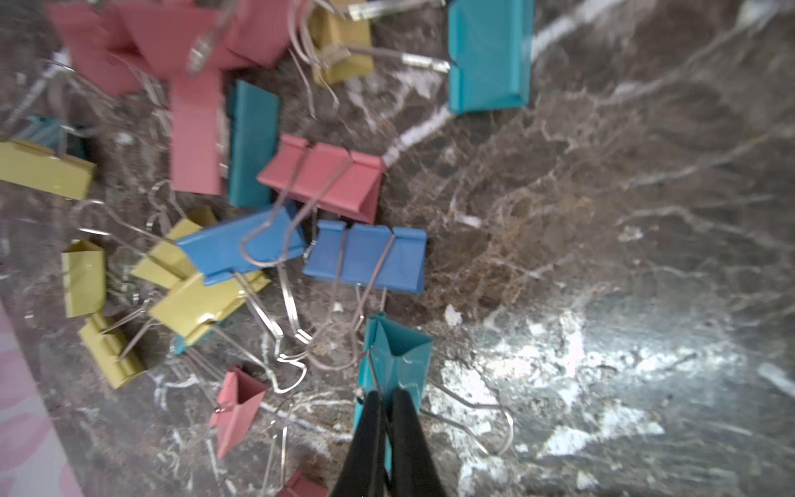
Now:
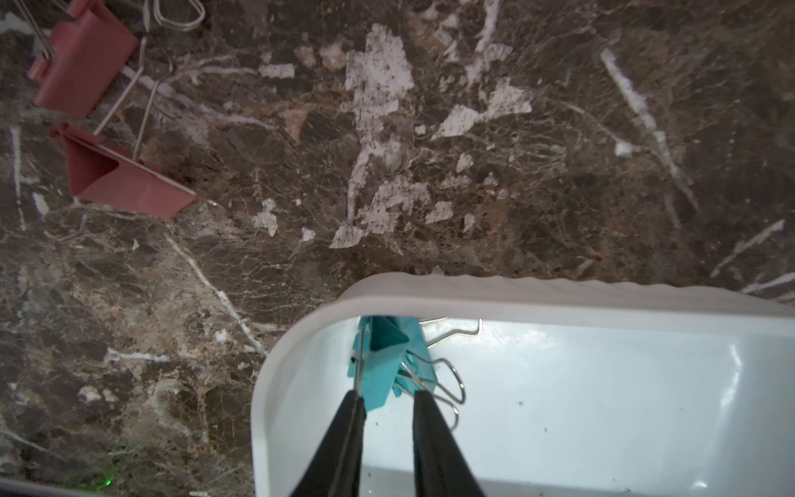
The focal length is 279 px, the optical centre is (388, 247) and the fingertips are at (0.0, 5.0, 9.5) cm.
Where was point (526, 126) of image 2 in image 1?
[663, 448]
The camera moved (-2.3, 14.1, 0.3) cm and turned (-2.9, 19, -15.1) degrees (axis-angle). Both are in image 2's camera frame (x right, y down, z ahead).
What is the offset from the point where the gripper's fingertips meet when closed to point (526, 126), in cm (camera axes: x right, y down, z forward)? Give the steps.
Same point in image 1: (663, 448)
Lens distortion: small
Without the rotation = (663, 448) rotated by (2.9, -19, 15.1) degrees = (474, 433)
Shift in y = 433 - 126 = 307 px
Pixels from centre = 433 - 247 = 186 px
Depth = (focal length × move down - pixels from centre × move ahead) / shift = (279 × 14.1 - 186 × 0.3) / 307 = (3933.9 - 55.8) / 307 = 3878.1 / 307 = 12.6 cm
Right of the camera ≈ 6.3 cm
Down from the camera ≈ -5.1 cm
From the fingertips = (right, down, depth) - fingertips = (6.3, -5.1, 12.6) - (0.0, 5.0, 9.5) = (6.3, -10.1, 3.1) cm
Would closing now pinch that exact spot? no
